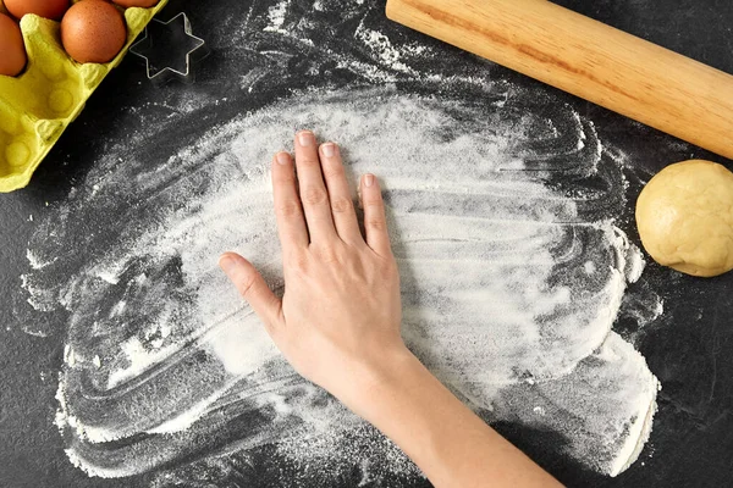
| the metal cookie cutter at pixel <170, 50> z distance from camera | 675 mm |
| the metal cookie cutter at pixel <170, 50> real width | 48 mm |
